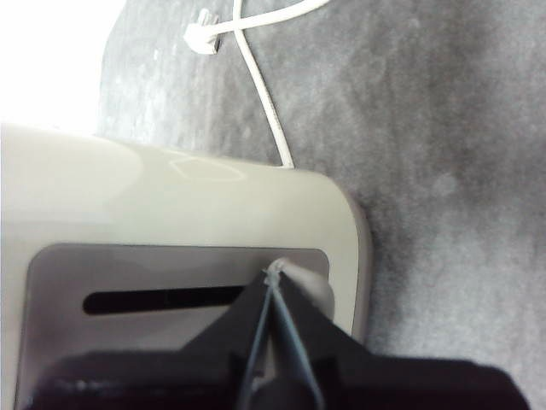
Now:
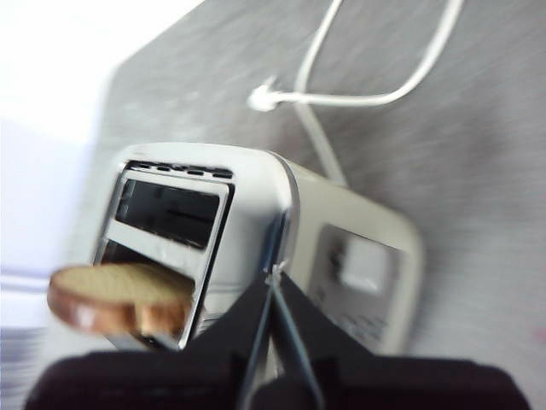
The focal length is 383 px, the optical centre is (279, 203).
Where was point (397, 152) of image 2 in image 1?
[338, 82]
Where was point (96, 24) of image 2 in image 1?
out of view
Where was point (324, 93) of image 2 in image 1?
[259, 16]
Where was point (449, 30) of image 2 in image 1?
out of view
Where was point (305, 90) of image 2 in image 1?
[239, 17]
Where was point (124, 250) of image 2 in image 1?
out of view
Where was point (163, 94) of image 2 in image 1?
[135, 60]
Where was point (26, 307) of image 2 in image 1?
hidden
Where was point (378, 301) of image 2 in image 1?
hidden
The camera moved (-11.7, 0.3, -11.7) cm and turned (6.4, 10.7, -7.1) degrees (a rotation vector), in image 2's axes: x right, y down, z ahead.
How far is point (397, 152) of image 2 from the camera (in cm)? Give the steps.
Match in image 1: (338, 82)
Lens distortion: small
Corrected for the turn = (338, 82) rotated by (-6.4, -10.7, 7.1) degrees = (277, 132)
Disparity in x = 277 − 397 = -120 px
Pixels from centre = 277 − 279 = -2 px
Depth = (focal length × move right − pixels from centre × move ahead) ÷ disparity = (383 × (-11.7) − (-2) × (-11.7)) ÷ (-120) = (-4481.1 − 23.4) ÷ (-120) = -4504.5 ÷ (-120) = 37.5 cm
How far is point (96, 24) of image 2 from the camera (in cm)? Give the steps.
Match in image 1: out of view, so can't triangulate
Depth ≈ 84.7 cm
